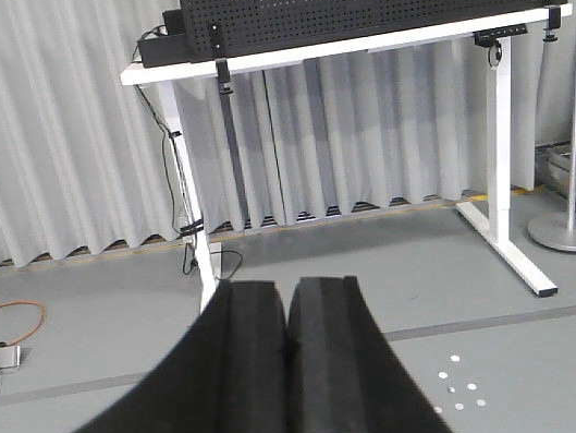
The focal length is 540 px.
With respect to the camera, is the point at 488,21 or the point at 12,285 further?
the point at 12,285

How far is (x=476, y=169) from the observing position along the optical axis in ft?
7.567

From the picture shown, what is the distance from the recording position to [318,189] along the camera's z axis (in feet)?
7.359

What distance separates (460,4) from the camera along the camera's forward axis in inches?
53.23

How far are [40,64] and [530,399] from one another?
190.9 centimetres

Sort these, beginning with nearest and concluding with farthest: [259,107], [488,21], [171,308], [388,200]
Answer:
[488,21] < [171,308] < [259,107] < [388,200]

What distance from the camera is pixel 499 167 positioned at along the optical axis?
1795 mm

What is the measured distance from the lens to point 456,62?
2.099 metres

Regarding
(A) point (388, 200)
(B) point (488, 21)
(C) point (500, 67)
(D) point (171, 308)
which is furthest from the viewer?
(A) point (388, 200)

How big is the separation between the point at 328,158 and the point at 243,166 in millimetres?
357

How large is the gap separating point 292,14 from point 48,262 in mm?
1566

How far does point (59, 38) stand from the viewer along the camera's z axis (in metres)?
1.972

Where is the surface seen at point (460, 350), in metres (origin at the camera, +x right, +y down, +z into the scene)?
(0.466, 0.361, 1.497)

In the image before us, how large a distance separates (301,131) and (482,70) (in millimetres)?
765

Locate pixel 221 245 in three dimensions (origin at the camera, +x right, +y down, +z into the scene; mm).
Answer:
(-275, 122, 2244)

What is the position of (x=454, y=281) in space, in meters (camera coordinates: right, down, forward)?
(0.545, 0.212, 1.785)

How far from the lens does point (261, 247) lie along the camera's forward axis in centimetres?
218.9

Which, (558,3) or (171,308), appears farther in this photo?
(171,308)

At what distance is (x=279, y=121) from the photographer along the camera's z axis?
6.883 ft

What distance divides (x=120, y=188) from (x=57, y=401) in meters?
0.900

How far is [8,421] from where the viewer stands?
1476 mm

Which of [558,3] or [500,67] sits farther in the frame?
[500,67]

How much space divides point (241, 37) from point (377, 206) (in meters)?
1.179
